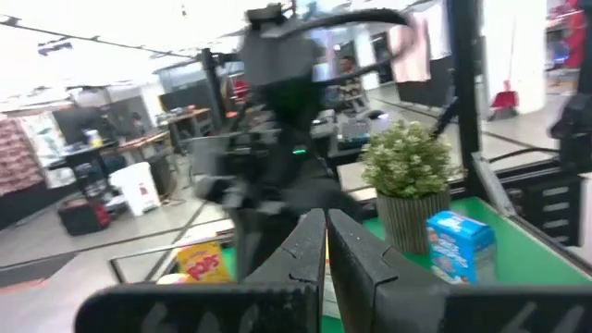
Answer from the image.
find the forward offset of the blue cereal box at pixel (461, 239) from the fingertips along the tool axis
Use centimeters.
I'd say 23cm.
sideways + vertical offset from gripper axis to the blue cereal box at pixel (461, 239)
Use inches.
Shift 8in right and 6in down.
